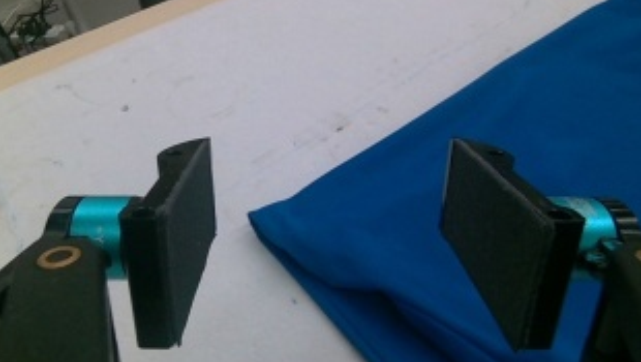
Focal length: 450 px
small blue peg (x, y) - No small blue peg in view
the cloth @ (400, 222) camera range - 22 cm
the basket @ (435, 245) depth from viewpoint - Not in the image
